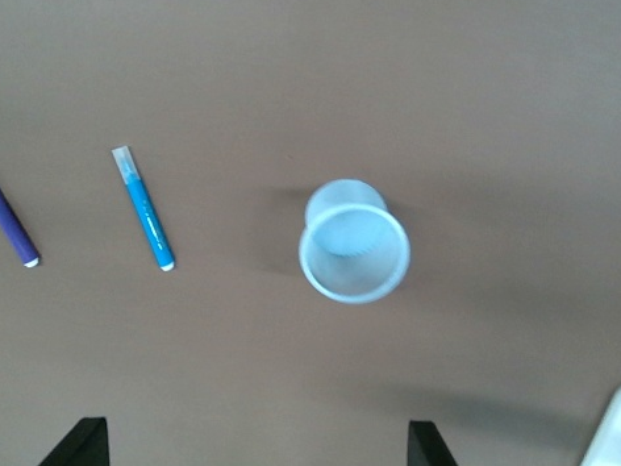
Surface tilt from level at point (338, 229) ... 1 degree
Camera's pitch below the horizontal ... 70 degrees
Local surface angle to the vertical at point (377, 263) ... 2 degrees
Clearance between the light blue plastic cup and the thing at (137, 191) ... 140 millimeters
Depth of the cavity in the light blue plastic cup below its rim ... 89 millimeters
